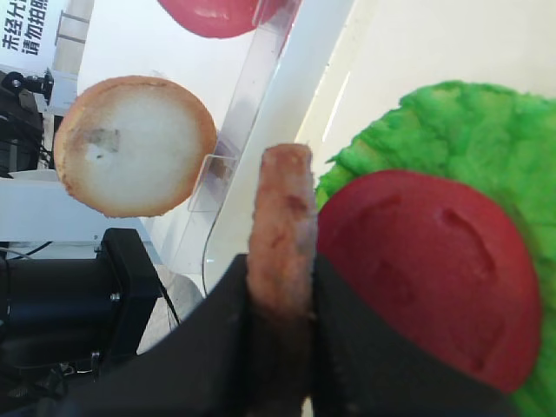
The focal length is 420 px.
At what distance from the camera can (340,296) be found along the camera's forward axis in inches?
3.62

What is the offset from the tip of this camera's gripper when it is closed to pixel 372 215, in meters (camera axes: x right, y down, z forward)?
(0.033, -0.018, 0.026)

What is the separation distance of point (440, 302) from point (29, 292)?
34.6 centimetres

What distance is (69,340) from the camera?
1.253ft

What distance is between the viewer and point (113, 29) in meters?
0.517

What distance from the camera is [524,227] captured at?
0.122 meters

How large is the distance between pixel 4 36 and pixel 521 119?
3140 mm

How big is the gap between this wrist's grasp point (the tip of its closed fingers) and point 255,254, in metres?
0.028

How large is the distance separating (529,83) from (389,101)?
0.059 meters

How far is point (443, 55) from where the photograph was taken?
0.170 m

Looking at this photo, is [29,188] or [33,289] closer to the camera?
[33,289]

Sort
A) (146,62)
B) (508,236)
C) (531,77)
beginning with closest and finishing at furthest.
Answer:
(508,236) < (531,77) < (146,62)

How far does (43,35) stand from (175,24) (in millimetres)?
2851

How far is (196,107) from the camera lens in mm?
270

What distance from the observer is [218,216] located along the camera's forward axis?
247 mm

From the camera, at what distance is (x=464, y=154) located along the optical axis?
0.452ft

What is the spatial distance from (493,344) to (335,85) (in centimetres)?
14.4

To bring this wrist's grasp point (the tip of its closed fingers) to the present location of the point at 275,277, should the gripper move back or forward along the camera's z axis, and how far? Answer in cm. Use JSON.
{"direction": "back", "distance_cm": 2.9}

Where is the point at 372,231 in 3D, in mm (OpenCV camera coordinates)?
(32, 13, 148)

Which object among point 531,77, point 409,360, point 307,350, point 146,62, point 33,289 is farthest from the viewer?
point 146,62

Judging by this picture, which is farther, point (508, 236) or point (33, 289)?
point (33, 289)

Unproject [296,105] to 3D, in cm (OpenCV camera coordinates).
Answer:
(0.9, -4.9, 23.2)

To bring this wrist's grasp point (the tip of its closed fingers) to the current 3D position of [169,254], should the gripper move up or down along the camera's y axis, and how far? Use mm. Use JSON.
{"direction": "down", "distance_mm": 23}

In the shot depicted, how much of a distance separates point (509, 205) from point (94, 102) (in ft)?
0.690

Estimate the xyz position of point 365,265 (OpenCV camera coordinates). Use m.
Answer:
(0.030, 0.025, 0.149)

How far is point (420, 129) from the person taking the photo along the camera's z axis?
0.494ft

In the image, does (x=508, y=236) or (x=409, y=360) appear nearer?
(x=409, y=360)
